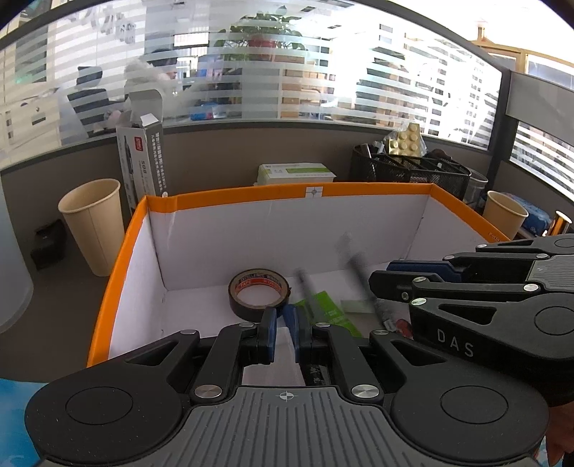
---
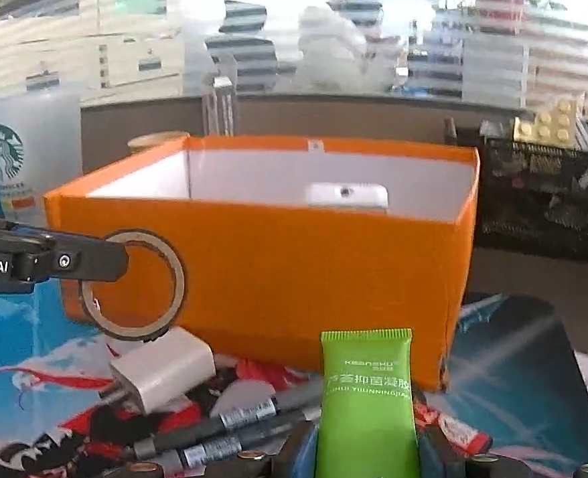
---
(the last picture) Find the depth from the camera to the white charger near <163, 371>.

In camera coordinates, the white charger near <163, 371> has a depth of 27.1 cm.

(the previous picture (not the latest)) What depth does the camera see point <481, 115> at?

The camera sees point <481, 115> at a depth of 40.6 cm.

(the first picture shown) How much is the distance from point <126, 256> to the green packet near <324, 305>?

Going straight from point <126, 256> to the green packet near <324, 305> covers 16.7 cm.

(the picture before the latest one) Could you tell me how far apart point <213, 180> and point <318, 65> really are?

The 3D distance between point <213, 180> and point <318, 65> comes to 21.8 cm.

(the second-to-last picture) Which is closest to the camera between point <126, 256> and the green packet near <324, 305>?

From the camera's viewpoint, the closer of point <126, 256> and the green packet near <324, 305> is point <126, 256>.

